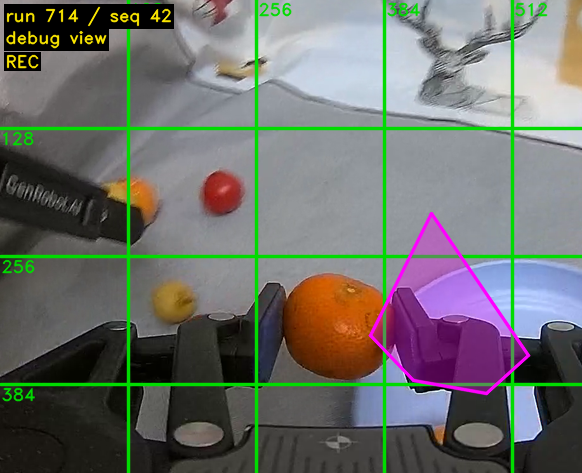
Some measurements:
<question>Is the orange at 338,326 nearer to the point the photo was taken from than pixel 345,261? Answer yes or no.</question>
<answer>yes</answer>
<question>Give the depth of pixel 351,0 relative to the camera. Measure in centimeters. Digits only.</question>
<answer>51.3</answer>
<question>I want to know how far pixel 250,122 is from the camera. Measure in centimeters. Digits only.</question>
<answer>43.4</answer>
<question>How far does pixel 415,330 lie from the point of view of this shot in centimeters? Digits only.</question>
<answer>10.7</answer>
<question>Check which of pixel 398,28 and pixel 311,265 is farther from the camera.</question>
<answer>pixel 398,28</answer>
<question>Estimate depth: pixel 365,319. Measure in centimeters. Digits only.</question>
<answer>12.6</answer>
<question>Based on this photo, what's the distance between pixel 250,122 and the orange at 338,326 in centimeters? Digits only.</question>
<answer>33.9</answer>
